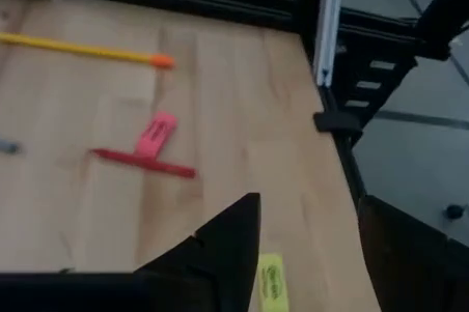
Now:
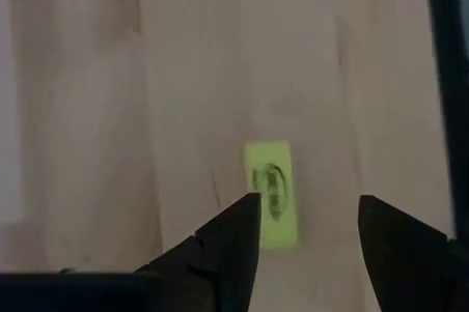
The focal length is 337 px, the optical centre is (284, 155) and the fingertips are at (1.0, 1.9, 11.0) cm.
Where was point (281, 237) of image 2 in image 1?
[278, 310]
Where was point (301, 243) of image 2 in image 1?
out of view
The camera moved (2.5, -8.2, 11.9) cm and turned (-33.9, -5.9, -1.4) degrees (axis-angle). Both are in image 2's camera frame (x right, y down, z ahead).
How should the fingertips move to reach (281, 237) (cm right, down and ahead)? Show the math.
Match in image 1: (278, 310)
Lens distortion: small
With the camera's turn undone = (278, 310) rotated by (33.9, 5.9, 1.4) degrees = (312, 101)
Parallax in y = 101 − 237 = -136 px
Pixels from centre = 101 − 155 = -54 px
Depth = (focal length × move down − pixels from centre × move ahead) ÷ parallax = (337 × (-8.2) − (-54) × 11.9) ÷ (-136) = (-2763.4 − (-642.6)) ÷ (-136) = -2120.8 ÷ (-136) = 15.6 cm
Right of the camera = (x − centre x) × depth ÷ focal length = (281 − 284) × 15.6 ÷ 337 = -0.1 cm
Down from the camera = (y − centre y) × depth ÷ focal length = (237 − 155) × 15.6 ÷ 337 = 3.8 cm
Offset = (right, down, depth) − fingertips = (-0.1, 3.8, 15.6) − (1.0, 1.9, 11.0) = (-1.1, 1.9, 4.6) cm
Between the fingers? no
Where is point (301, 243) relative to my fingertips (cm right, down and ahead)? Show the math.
Match in image 1: out of view, so can't triangulate
Estimated depth ≈ 16.3 cm
Right of the camera = (x − centre x) × depth ÷ focal length = (301 − 284) × 16.3 ÷ 337 = 0.8 cm
Down from the camera = (y − centre y) × depth ÷ focal length = (243 − 155) × 16.3 ÷ 337 = 4.3 cm
Offset = (right, down, depth) − fingertips = (0.8, 4.3, 16.3) − (1.0, 1.9, 11.0) = (-0.2, 2.4, 5.3) cm
Between the fingers? no
